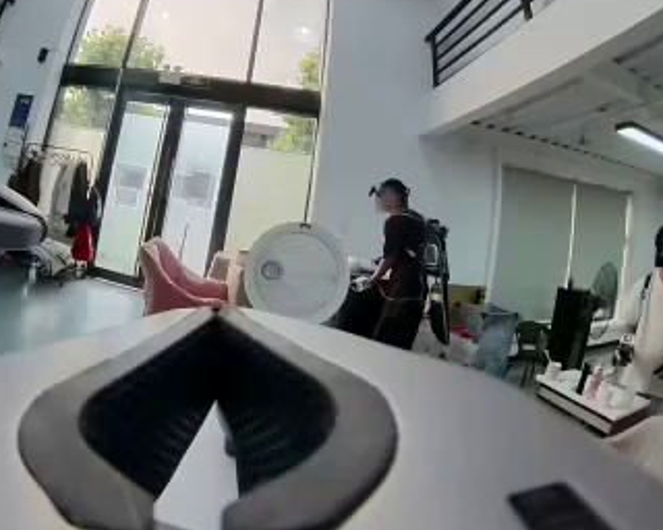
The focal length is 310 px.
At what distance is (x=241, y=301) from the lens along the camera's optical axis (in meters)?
2.297

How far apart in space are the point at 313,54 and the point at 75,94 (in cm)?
321.9

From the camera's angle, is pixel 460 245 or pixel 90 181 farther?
pixel 460 245

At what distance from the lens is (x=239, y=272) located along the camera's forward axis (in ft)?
7.569

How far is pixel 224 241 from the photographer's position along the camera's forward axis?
3.474 m

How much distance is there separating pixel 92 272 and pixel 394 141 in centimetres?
390.3

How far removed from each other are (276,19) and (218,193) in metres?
2.418

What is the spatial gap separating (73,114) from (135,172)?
1.235 meters

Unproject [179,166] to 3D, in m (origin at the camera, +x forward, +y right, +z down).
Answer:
(3.197, -1.722, -1.079)

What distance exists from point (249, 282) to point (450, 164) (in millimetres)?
3554

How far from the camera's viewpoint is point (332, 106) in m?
3.307

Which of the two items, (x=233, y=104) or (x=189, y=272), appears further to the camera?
(x=233, y=104)

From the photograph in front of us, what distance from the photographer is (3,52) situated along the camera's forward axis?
1.922m

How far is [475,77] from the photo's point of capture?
252.4 cm

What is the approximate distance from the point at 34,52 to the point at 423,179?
5.224 meters

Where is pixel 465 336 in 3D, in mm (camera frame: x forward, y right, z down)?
(3168, 1253, 696)

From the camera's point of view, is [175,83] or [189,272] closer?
[189,272]

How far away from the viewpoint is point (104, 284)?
10.139 feet

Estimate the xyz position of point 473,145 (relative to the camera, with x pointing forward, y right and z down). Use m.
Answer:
(3.768, 1.806, -1.323)

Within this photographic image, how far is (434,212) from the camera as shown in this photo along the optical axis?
3.746m

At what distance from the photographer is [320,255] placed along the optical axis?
83.6cm
